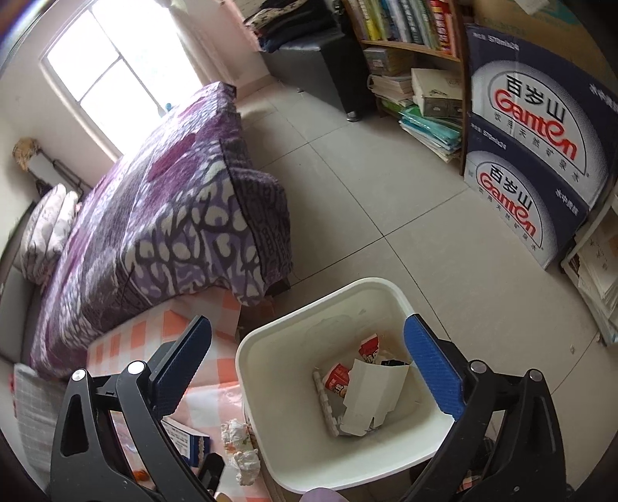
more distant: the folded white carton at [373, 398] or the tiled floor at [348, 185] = tiled floor
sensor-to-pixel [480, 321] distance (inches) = 16
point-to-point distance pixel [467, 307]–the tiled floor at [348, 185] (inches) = 20
